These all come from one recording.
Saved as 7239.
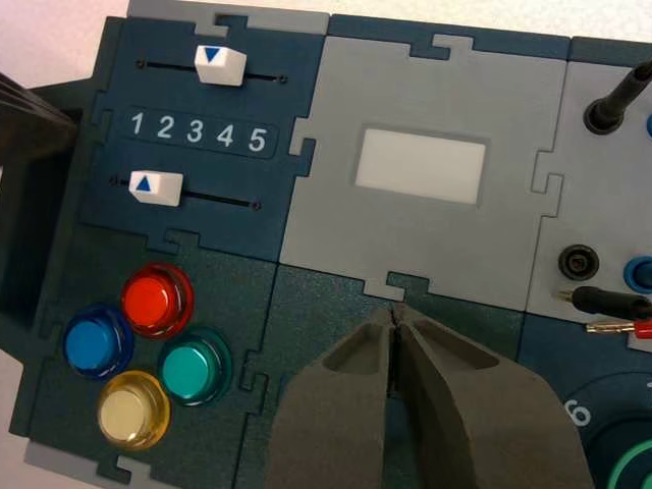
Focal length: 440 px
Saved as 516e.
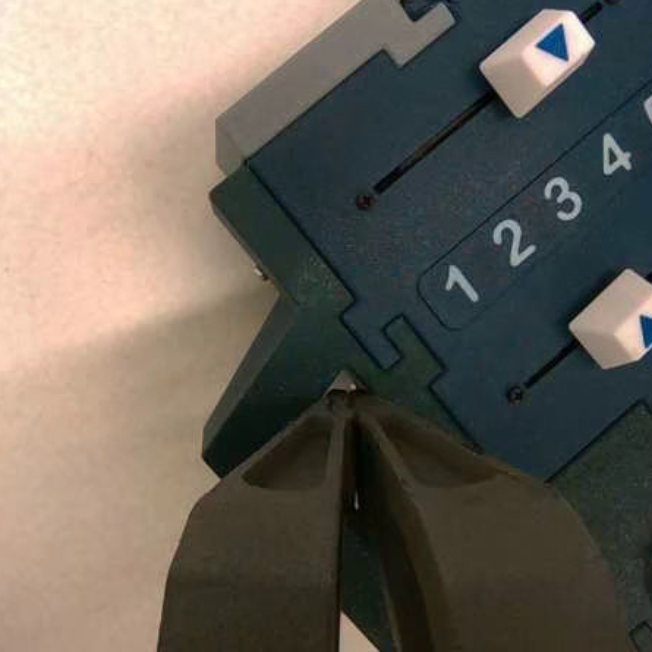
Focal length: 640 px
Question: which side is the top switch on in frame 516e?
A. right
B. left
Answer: A

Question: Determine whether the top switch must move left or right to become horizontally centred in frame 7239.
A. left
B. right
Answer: B

